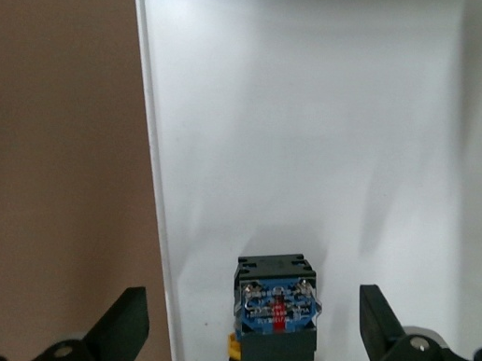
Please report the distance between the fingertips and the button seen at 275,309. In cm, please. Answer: 1.4 cm.
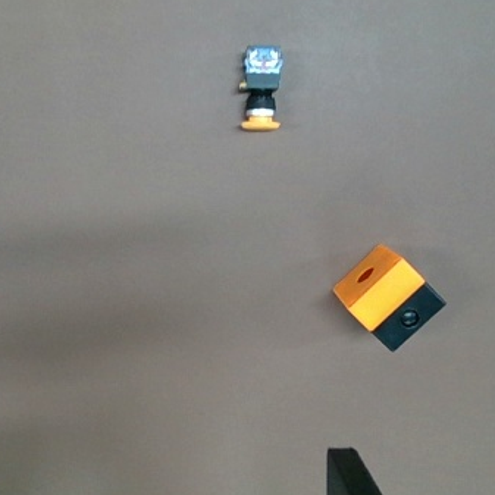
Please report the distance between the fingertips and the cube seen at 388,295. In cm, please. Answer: 42.4 cm.
